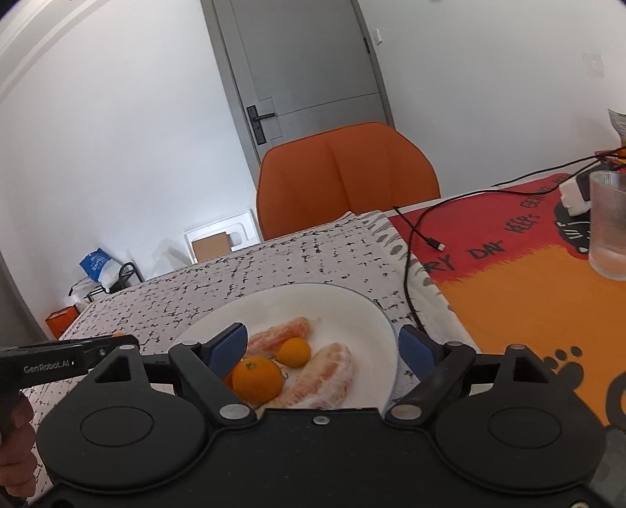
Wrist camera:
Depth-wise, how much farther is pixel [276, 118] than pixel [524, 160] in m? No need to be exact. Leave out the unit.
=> 0.8
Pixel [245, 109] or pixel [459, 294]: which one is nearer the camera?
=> pixel [459, 294]
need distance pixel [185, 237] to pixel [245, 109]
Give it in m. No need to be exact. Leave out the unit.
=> 0.9
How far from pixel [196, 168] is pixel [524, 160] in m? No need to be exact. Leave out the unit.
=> 1.6
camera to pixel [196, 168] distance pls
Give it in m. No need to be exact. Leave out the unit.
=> 1.6
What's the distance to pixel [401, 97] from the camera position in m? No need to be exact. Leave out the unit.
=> 1.3
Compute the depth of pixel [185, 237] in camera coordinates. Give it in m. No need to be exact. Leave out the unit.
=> 1.7
